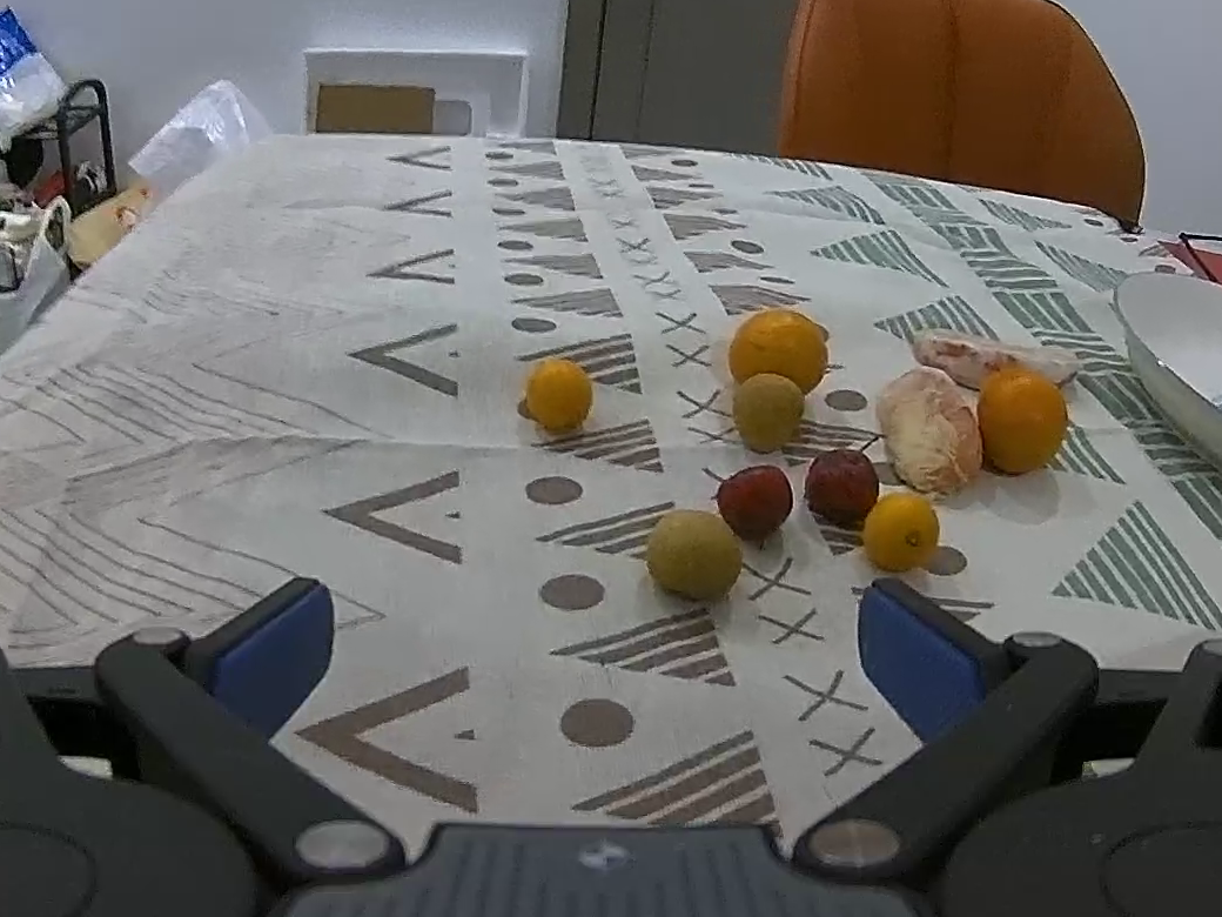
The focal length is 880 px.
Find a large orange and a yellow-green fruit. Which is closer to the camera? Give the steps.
Large orange: pixel (776, 341), depth ≈ 33.0 cm
Yellow-green fruit: pixel (691, 559), depth ≈ 24.7 cm
Depths: 24.7 < 33.0
Answer: yellow-green fruit
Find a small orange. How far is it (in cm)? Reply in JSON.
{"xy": [1024, 409], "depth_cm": 30.8}
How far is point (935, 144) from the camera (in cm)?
88.7
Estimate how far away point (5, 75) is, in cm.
143.0
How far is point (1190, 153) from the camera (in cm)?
109.8
